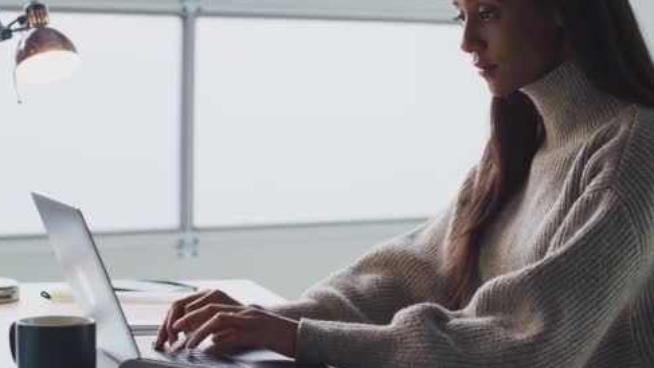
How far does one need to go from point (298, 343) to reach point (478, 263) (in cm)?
47

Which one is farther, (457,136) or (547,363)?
(457,136)

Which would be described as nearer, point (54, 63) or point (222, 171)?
point (54, 63)

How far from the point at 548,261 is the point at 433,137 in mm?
2713

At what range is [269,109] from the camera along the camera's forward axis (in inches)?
151

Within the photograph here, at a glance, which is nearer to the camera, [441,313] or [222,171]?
[441,313]

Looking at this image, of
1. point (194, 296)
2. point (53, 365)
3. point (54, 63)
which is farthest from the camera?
point (54, 63)

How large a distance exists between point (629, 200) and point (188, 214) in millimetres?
2446

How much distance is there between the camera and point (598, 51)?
1.63 meters

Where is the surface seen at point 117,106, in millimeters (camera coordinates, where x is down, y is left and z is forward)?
(-235, 639, 3640)

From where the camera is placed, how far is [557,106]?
1.71 metres

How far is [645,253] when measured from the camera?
1.48 metres

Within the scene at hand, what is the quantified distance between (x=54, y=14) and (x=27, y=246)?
70cm

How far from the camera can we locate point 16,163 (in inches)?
140

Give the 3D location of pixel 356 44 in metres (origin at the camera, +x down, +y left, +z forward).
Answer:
(-0.46, -0.10, 3.97)

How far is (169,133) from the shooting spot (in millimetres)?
3745

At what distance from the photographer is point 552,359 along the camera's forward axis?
142 centimetres

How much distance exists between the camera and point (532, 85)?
5.65 feet

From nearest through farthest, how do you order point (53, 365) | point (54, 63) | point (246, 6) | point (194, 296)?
point (53, 365)
point (194, 296)
point (54, 63)
point (246, 6)

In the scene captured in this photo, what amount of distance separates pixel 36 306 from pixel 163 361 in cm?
90

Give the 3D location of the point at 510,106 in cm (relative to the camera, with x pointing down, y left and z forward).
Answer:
(-12, -29, 189)

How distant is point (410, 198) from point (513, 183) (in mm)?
2305

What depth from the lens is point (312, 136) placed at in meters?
3.93
